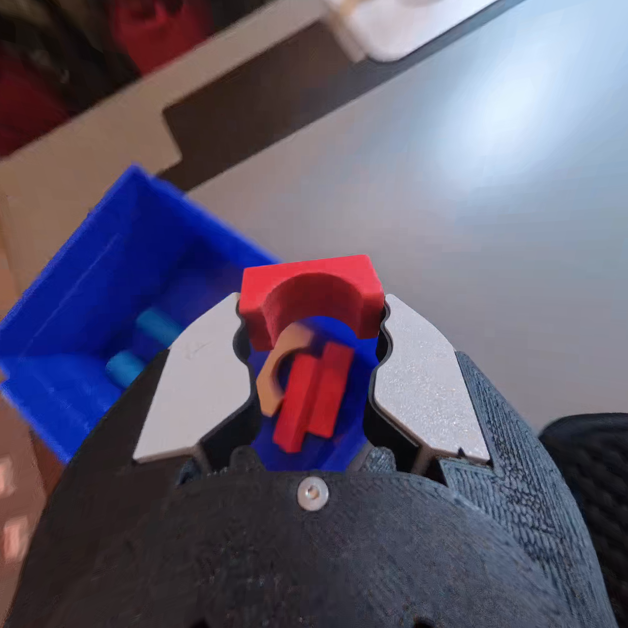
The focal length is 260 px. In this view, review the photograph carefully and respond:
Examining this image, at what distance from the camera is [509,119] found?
0.29 meters

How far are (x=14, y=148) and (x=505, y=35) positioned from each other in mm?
1977

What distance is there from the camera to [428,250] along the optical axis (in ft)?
0.93

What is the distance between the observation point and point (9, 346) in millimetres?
229

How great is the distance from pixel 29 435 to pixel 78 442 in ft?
0.48

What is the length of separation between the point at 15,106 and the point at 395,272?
1887mm

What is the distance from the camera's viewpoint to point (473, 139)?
0.30 meters

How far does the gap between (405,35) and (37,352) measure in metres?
0.54

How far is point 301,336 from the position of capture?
255 mm

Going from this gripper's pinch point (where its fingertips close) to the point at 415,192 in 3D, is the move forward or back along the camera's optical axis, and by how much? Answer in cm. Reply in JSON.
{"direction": "forward", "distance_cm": 15.1}

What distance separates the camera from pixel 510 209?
27.9 centimetres

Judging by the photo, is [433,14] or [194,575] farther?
[433,14]

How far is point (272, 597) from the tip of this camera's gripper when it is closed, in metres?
0.12

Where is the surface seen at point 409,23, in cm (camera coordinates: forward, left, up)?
(32.5, -11.7, 35.9)

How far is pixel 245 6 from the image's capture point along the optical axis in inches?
50.98

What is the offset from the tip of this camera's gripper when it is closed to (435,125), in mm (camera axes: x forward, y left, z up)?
(160, -141, 210)

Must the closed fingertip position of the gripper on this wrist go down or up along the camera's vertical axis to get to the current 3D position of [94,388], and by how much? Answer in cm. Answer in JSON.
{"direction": "down", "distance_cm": 8.2}

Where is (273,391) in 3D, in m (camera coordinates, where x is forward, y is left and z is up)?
(0.251, 0.038, -0.074)

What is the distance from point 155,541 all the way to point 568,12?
56.5cm

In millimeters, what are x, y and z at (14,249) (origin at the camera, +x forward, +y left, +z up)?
(354, 402, 86)

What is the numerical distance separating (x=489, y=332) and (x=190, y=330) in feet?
0.91

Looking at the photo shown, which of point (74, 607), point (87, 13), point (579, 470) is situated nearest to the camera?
point (74, 607)

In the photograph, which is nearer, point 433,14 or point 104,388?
point 104,388

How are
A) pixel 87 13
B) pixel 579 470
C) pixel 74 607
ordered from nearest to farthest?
pixel 74 607, pixel 579 470, pixel 87 13

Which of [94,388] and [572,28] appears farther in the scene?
[572,28]

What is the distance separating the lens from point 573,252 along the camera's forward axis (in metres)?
0.26

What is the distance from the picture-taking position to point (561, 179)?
0.28m
